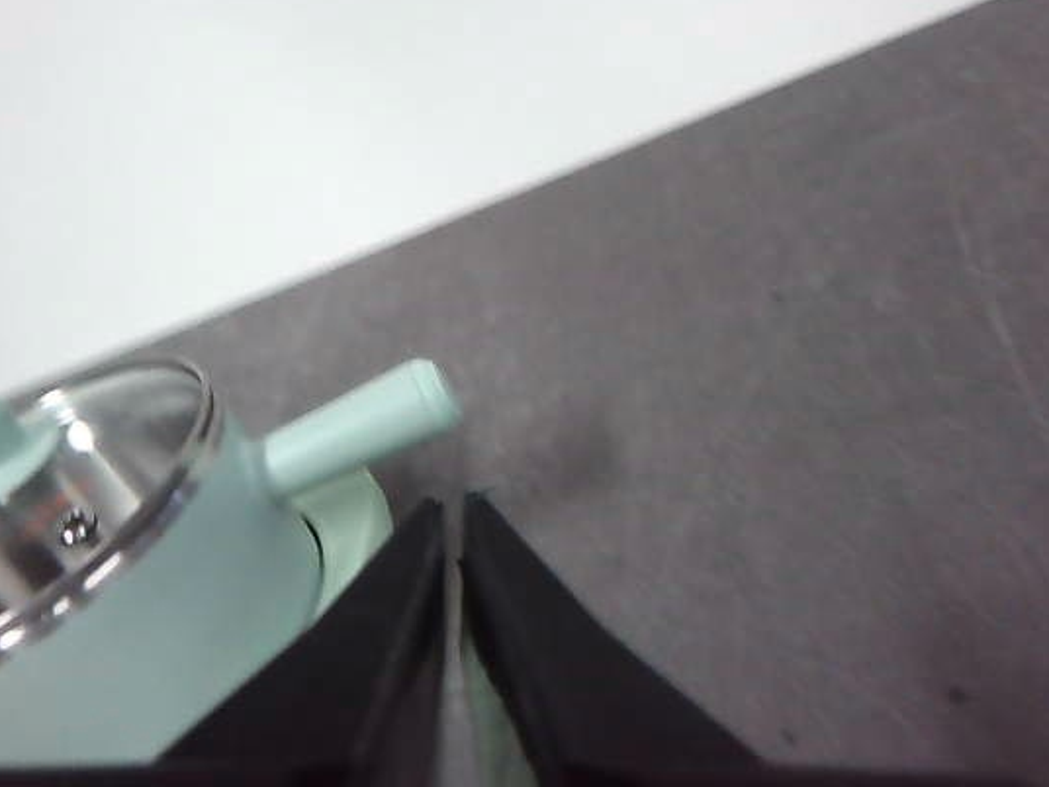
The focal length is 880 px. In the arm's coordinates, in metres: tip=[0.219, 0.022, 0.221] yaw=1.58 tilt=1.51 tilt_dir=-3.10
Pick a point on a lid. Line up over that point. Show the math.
Lid: pixel (51, 494)
Where the gripper would land: below the picture
Offset right in the picture ≈ -0.190 m
Offset up in the picture ≈ 0.175 m
Picture right, in the arm's axes = (cos(yaw), sin(yaw)) = (cos(1.58), sin(1.58)) = (-0.009, 1.000)
Picture up, in the arm's axes = (-sin(yaw), cos(yaw)) = (-1.000, -0.009)
Move = offset right · picture right + offset up · picture up = -0.190 · (-0.009, 1.000) + 0.175 · (-1.000, -0.009) = (-0.173, -0.192) m
New position = tip + move = (0.219, 0.022) + (-0.173, -0.192) = (0.046, -0.170) m
Distance to move = √((-0.173)² + (-0.192)²) = 0.258 m
Lined up to begin with (within 0.02 m)? 0.258 ≥ 0.02, so no
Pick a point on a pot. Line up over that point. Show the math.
Pot: pixel (104, 560)
Where the gripper would land: below the picture
Offset right in the picture ≈ -0.149 m
Offset up in the picture ≈ 0.123 m
Picture right, in the arm's axes = (cos(yaw), sin(yaw)) = (cos(1.58), sin(1.58)) = (-0.009, 1.000)
Picture up, in the arm's axes = (-sin(yaw), cos(yaw)) = (-1.000, -0.009)
Move = offset right · picture right + offset up · picture up = -0.149 · (-0.009, 1.000) + 0.123 · (-1.000, -0.009) = (-0.122, -0.150) m
New position = tip + move = (0.219, 0.022) + (-0.122, -0.150) = (0.097, -0.128) m
Distance to move = √((-0.122)² + (-0.150)²) = 0.193 m
Lined up to begin with (within 0.02 m)? 0.193 ≥ 0.02, so no
